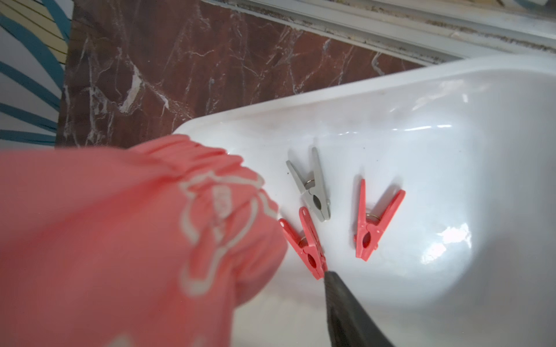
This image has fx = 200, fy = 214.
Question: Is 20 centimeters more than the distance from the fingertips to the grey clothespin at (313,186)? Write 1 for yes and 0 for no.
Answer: 1

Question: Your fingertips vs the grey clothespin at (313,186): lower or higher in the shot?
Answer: lower

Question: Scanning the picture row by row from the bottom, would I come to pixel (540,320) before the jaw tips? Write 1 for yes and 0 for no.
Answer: 1

